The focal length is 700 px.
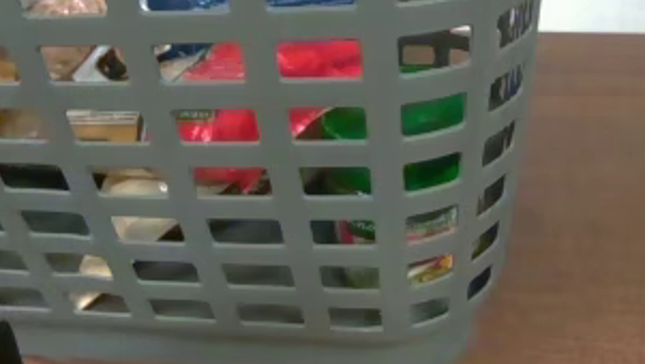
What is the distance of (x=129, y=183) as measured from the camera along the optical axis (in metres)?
0.262

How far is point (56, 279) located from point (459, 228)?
0.564ft

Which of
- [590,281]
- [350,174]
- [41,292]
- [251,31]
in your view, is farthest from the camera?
[590,281]

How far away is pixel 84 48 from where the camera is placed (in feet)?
0.694

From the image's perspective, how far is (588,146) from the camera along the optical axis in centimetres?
43.7

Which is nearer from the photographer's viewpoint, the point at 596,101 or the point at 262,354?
the point at 262,354

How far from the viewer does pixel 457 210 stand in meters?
0.245

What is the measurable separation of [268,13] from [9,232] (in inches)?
6.31

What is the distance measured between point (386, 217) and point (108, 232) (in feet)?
0.353

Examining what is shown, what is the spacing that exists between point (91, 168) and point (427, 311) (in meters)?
0.138

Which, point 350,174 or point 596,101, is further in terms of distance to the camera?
point 596,101

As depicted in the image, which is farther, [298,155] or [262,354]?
[262,354]

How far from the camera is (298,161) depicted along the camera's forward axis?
0.746ft

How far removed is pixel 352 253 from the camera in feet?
0.827

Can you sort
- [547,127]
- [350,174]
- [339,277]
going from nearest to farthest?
[350,174]
[339,277]
[547,127]

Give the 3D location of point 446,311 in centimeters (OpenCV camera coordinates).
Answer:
(5.0, 5.1, 27.9)

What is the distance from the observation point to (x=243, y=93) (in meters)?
0.213

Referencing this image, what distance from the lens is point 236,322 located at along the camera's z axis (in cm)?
30.3

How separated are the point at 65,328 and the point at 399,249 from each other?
177mm

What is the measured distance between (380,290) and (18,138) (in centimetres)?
13.9

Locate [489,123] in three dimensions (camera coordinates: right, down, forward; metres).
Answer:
(0.055, -0.019, 0.222)

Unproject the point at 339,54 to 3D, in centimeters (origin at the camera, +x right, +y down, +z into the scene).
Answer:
(0.5, -3.8, 20.7)

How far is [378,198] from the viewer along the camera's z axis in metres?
0.231
